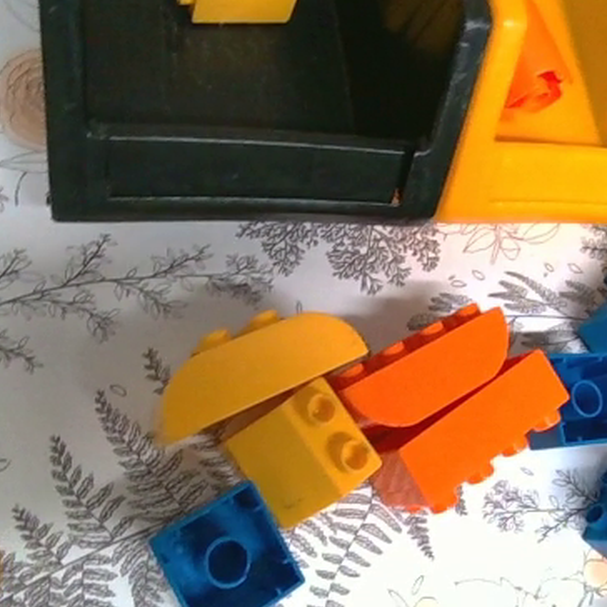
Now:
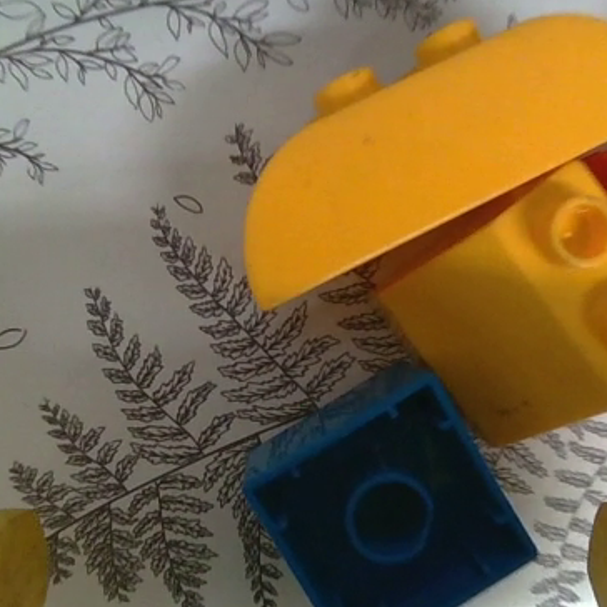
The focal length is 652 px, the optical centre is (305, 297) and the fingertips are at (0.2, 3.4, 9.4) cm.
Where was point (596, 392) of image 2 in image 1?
[331, 492]
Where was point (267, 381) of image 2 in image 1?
[156, 495]
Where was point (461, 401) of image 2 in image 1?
[266, 498]
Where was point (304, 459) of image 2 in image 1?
[183, 525]
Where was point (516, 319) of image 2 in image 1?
[292, 453]
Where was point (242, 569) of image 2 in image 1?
out of view
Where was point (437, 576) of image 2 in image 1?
[252, 598]
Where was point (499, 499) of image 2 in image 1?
[284, 548]
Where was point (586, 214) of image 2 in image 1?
[323, 401]
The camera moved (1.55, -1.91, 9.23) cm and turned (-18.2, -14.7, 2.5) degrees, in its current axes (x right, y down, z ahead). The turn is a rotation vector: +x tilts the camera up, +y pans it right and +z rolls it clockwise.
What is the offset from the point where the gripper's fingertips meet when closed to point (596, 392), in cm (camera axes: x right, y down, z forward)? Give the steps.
In image 1: (331, 492)
Lens distortion: small
Without the rotation = (331, 492) rotated by (18.2, 14.7, -2.5) degrees = (505, 277)
Disparity in y = 277 - 392 = -115 px
Pixels from centre = 277 - 297 = -20 px
Depth = (focal length * move down - pixels from centre * move ahead) / disparity = (652 * (-1.91) - (-20) * 9.23) / (-115) = (-1245.32 - (-184.6)) / (-115) = -1060.72 / (-115) = 9.2 cm
Right of the camera = (x - centre x) * depth / focal length = (596 - 305) * 9.2 / 652 = 4.1 cm
Down from the camera = (y - centre y) * depth / focal length = (392 - 297) * 9.2 / 652 = 1.3 cm
Offset = (right, down, depth) - fingertips = (4.1, 1.3, 9.2) - (0.2, 3.4, 9.4) = (3.9, -2.1, -0.2) cm
Between the fingers? no
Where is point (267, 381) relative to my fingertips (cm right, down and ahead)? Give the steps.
In image 1: (156, 495)
Lens distortion: small
Without the rotation = (156, 495) rotated by (18.2, 14.7, -2.5) degrees = (334, 281)
Disparity in y = 281 - 381 = -100 px
Pixels from centre = 281 - 297 = -16 px
Depth = (focal length * move down - pixels from centre * move ahead) / disparity = (652 * (-1.91) - (-16) * 9.23) / (-100) = (-1245.32 - (-147.68)) / (-100) = -1097.64 / (-100) = 11.0 cm
Right of the camera = (x - centre x) * depth / focal length = (267 - 305) * 11.0 / 652 = -0.6 cm
Down from the camera = (y - centre y) * depth / focal length = (381 - 297) * 11.0 / 652 = 1.4 cm
Offset = (right, down, depth) - fingertips = (-0.6, 1.4, 11.0) - (0.2, 3.4, 9.4) = (-0.8, -2.0, 1.6) cm
Between the fingers? no
